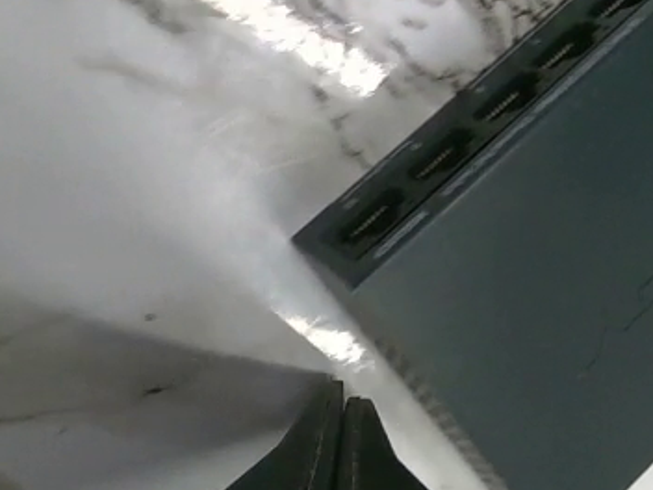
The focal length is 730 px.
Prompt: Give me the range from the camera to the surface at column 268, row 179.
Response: 12.9 cm

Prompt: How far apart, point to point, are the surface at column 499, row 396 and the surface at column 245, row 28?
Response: 7.9 cm

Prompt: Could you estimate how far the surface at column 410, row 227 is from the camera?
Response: 11.6 cm

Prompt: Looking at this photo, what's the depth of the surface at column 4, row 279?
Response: 11.5 cm

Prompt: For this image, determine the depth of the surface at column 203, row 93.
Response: 11.9 cm

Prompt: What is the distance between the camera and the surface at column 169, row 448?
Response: 13.7 cm

